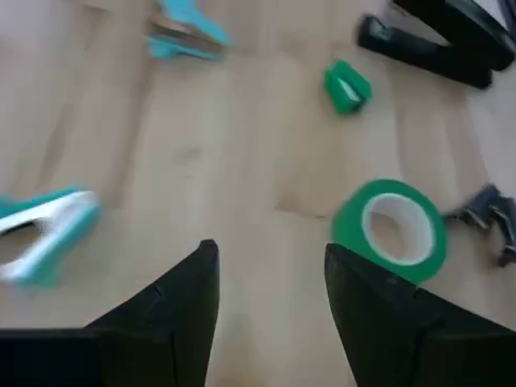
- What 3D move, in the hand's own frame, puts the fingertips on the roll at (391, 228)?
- 0.101 m right; 0.053 m down; 0.138 m forward
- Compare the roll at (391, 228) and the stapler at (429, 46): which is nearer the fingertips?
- the roll
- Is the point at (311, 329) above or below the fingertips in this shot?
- below
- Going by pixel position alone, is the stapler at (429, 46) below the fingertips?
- no
